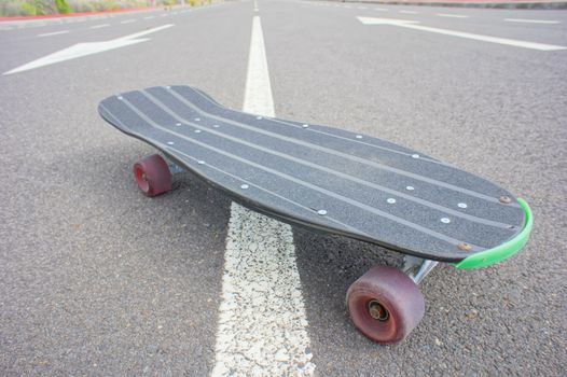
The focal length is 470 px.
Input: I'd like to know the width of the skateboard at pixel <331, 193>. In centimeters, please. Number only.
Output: 22.4
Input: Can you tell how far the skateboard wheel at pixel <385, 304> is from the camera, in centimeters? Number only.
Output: 46.6
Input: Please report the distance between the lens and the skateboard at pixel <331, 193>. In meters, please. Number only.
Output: 0.562
